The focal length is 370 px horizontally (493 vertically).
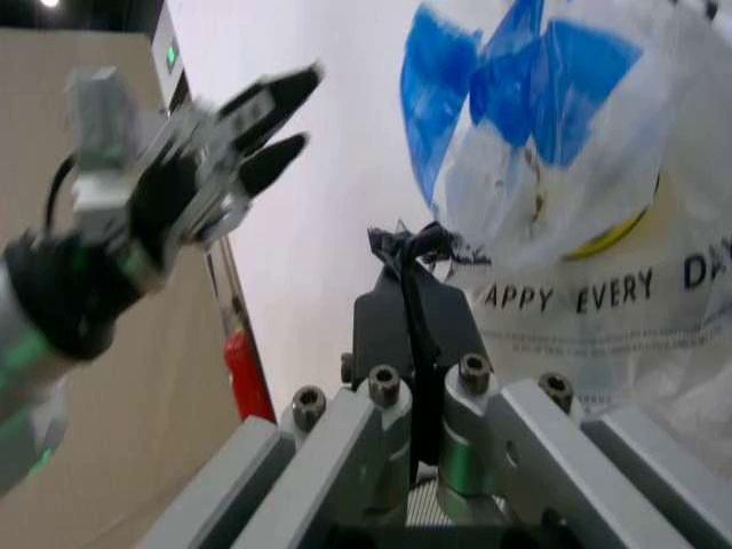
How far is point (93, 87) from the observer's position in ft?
0.71

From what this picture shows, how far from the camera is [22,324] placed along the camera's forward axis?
20.4cm

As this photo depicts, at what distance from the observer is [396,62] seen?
1.688 ft

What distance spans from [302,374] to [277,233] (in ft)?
0.77

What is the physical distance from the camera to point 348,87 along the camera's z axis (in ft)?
1.92

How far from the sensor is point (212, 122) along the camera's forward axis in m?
0.20

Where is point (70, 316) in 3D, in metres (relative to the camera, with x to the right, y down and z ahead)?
(-0.165, 0.016, 0.210)

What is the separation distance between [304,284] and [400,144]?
31.8cm

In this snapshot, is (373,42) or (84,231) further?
(373,42)

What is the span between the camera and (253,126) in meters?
0.20

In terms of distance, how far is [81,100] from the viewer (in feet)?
0.71

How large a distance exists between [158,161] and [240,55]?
656 mm

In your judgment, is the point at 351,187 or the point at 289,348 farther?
the point at 289,348

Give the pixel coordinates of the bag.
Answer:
(538,103)

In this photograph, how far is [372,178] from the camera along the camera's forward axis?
1.912ft

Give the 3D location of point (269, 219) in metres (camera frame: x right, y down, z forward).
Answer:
(-0.200, -0.096, 0.805)

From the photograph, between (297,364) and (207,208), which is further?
(297,364)

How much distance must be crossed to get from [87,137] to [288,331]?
62.8 cm
